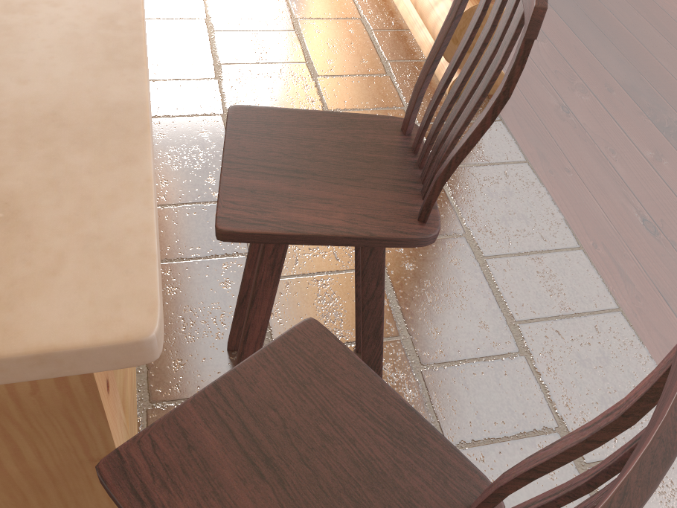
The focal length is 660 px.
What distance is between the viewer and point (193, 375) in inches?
76.8

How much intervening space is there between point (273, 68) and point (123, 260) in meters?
2.69

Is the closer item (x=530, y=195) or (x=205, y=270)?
(x=205, y=270)

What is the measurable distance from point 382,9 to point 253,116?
8.22 ft

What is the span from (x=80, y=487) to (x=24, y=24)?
3.25 ft

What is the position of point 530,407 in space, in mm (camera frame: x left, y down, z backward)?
(-585, 468, -1999)

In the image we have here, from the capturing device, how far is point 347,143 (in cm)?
140

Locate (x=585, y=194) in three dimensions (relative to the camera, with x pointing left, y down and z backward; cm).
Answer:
(-103, -25, -273)

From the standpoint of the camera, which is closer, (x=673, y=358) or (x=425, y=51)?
(x=673, y=358)

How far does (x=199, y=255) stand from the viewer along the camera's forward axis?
7.47 feet

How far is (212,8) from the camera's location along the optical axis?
3.45 m

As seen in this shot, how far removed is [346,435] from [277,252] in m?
0.50

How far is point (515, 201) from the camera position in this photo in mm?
2656

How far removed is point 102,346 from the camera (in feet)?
1.73

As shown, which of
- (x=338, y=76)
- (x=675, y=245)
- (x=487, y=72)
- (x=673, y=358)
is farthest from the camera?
(x=338, y=76)

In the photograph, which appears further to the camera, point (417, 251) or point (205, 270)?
point (417, 251)

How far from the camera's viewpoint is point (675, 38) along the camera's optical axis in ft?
12.5

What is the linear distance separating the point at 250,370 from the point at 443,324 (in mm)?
1285

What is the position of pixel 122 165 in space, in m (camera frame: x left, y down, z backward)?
(0.22, -0.09, -0.67)

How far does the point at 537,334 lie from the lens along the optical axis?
220 centimetres

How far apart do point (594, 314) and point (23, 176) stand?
205 centimetres

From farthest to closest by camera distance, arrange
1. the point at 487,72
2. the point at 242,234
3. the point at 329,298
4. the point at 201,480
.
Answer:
the point at 329,298, the point at 242,234, the point at 487,72, the point at 201,480

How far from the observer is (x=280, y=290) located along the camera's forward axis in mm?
2209
